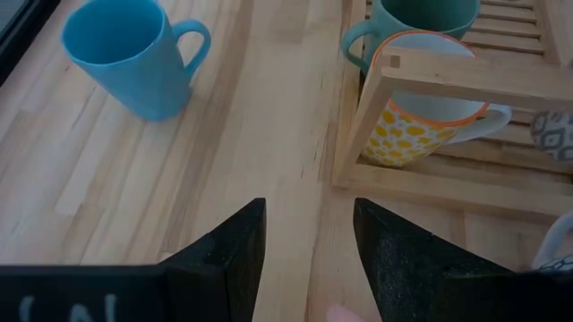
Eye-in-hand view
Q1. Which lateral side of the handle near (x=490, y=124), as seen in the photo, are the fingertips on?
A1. left

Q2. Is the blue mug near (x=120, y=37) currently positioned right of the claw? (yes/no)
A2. No

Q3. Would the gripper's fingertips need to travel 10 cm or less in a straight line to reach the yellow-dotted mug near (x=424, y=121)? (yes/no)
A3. No

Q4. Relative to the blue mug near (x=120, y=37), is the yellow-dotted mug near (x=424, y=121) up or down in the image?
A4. down

